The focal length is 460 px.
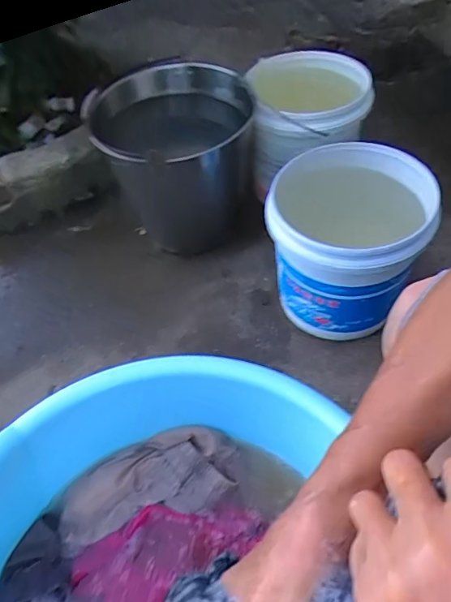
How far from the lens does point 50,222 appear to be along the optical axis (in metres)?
1.055

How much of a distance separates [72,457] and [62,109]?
38.39 inches

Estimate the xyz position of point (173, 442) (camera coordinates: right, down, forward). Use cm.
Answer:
(-7.6, 21.0, 67.6)

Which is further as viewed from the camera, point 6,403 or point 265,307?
point 265,307

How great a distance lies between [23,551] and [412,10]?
1878mm

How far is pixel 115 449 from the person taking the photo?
670mm

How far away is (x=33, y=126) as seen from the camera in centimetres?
118.5

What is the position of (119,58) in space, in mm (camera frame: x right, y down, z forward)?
(-286, -658, 1234)

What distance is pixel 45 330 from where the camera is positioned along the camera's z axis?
90.3 centimetres

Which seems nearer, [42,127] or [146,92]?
[146,92]

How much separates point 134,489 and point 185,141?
68.3cm

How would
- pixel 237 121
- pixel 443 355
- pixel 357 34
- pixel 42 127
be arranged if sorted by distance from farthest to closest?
pixel 357 34, pixel 42 127, pixel 237 121, pixel 443 355

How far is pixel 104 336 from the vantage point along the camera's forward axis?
89.3 cm

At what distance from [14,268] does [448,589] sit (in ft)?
3.339

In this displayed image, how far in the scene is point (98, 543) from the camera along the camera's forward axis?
24.09 inches

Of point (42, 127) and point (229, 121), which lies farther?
point (42, 127)

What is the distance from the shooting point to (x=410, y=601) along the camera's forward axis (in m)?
0.192

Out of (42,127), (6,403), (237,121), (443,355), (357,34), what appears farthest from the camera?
(357,34)

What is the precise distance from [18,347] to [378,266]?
0.675 meters

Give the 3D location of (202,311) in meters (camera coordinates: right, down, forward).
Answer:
(-0.046, 0.020, 0.917)

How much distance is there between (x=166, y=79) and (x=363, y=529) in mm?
891

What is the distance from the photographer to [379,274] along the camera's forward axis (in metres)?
0.682

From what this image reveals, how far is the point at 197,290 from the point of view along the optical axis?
93.9 centimetres
